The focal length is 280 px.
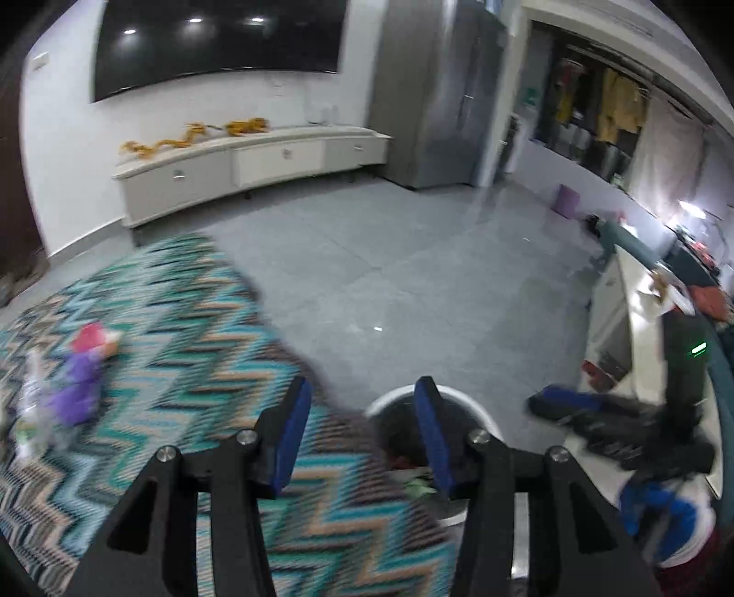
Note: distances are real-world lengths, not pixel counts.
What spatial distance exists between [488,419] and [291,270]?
0.904 metres

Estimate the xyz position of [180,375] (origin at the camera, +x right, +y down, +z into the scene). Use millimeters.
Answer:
(-152, 55, 195)

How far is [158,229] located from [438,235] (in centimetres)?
157.0

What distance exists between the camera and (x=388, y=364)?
2.744ft

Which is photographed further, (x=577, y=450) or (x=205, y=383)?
(x=577, y=450)

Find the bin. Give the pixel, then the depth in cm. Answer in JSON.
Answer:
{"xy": [464, 404], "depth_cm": 46.0}

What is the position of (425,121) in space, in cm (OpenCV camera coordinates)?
(43.1, -129.0, 158.9)

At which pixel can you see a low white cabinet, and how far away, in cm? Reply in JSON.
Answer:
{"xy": [247, 165], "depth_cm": 129.7}

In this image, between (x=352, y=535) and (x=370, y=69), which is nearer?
(x=352, y=535)

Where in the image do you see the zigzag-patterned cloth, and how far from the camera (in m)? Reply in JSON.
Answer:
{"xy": [192, 349], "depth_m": 0.216}

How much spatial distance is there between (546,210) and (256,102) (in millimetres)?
3022

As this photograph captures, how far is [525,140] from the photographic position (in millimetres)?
2827

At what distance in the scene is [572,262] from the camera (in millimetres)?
1667

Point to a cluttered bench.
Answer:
(643, 294)

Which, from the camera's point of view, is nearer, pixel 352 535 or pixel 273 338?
pixel 352 535

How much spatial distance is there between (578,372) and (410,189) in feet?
5.618

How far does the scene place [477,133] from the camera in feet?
6.597

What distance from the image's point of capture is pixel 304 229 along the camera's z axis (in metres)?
1.346

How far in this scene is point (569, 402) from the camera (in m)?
0.165

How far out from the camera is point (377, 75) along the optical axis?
1619 millimetres

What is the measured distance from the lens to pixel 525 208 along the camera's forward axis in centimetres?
236.8

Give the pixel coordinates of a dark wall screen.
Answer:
(215,41)
